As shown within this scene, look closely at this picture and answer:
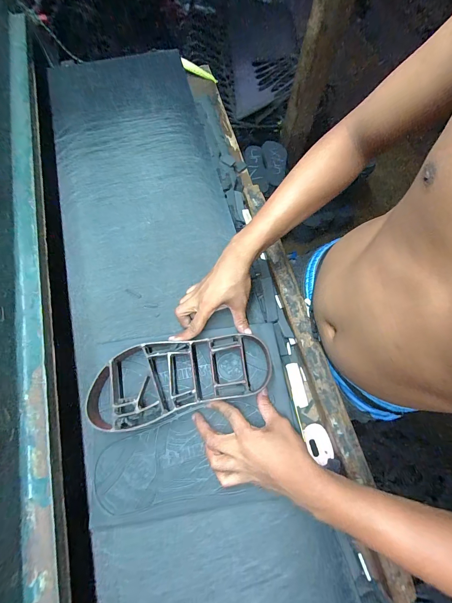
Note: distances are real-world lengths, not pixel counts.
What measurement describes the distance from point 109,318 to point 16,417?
180mm

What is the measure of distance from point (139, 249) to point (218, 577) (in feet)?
1.602

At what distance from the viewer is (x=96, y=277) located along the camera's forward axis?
49.0cm

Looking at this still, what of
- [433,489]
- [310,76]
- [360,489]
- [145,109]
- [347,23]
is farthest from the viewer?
[310,76]

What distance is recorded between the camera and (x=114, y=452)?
16.07 inches

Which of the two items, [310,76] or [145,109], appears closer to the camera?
[145,109]

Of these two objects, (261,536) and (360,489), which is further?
(261,536)

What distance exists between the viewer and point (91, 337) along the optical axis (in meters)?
0.461

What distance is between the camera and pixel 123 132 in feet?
1.920

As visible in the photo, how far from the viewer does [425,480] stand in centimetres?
53.2

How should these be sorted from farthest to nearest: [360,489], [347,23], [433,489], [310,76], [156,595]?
[310,76] > [347,23] > [433,489] > [156,595] > [360,489]

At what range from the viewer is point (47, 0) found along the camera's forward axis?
1.161 m

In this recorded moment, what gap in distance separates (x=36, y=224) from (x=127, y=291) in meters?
0.165

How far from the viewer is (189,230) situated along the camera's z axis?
1.725 ft

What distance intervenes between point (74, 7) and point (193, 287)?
1.818 meters

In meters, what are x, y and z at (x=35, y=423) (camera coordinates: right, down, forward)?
(-0.221, 0.139, 0.338)

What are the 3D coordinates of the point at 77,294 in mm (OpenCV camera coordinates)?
(-252, -14, 478)

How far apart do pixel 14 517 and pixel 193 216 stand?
1.544ft

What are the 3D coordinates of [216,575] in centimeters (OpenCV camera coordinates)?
(-1.3, 34.6, 38.2)

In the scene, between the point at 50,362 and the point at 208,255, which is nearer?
the point at 50,362

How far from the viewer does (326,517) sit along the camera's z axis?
0.340 metres

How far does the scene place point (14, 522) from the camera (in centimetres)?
29.6

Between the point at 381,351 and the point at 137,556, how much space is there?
1.318 ft
